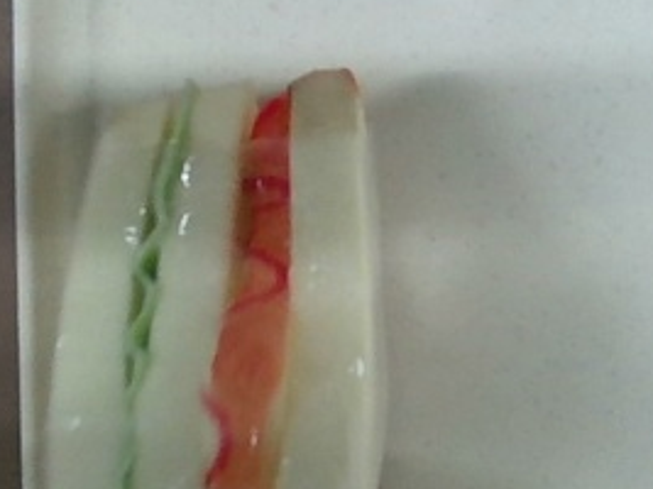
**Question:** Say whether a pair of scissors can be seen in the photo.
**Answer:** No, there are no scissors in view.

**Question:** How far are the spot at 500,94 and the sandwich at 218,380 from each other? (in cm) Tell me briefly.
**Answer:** Looks like 8.4 centimeters.

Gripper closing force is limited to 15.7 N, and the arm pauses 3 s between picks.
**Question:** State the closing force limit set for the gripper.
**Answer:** 15.7 N

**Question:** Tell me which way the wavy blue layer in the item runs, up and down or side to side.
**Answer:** The wavy layer is green, not blue, and it runs roughly up and down the picture.

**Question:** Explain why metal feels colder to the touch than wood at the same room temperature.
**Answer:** Metal conducts heat away from your skin faster than wood does.

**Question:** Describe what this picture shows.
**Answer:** A slightly blurry close-up shows what looks like a wrapped sandwich with white, green and red-orange layers, lying on a pale, faintly speckled surface.

